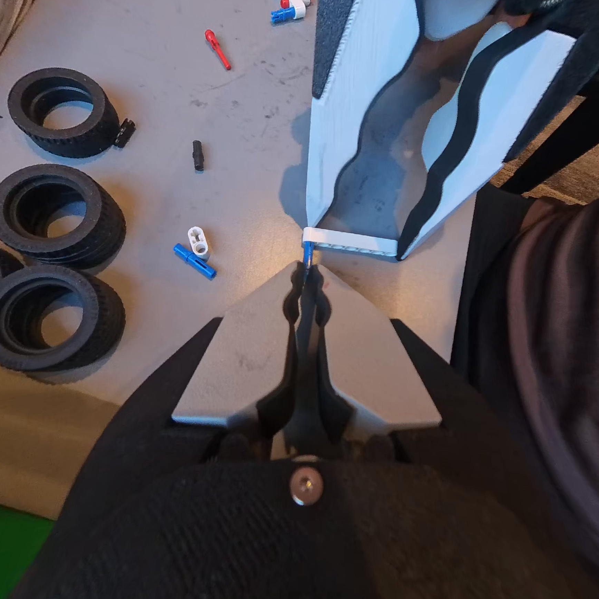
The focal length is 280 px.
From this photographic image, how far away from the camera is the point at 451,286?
16.5 centimetres

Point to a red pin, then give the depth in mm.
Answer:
[217, 49], 169 mm

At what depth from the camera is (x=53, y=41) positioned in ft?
0.521

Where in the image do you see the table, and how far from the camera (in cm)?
(157, 85), 16.3 cm

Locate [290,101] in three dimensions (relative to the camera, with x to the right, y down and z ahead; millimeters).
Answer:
(-4, -126, 174)

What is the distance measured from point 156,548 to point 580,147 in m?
0.505

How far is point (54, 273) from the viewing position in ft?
0.382

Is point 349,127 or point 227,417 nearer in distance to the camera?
point 227,417

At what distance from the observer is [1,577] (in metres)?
0.089

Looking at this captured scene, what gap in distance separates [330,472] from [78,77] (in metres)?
0.206

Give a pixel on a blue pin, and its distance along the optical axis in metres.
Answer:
(307, 252), 0.151 metres

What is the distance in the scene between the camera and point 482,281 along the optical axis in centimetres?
26.5

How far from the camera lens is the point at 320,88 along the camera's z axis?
0.336ft

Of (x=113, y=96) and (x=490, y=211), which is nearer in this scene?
(x=113, y=96)

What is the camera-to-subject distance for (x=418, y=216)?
0.141 m

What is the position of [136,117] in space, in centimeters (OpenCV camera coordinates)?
(-9.1, -10.3, 15.8)

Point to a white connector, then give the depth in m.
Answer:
(196, 250), 0.146 m

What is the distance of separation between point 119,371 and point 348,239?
0.431 feet

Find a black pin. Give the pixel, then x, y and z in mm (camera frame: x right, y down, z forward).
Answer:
[198, 155], at (-54, -80, 153)

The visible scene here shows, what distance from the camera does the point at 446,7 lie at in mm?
100

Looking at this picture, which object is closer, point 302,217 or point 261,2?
point 302,217
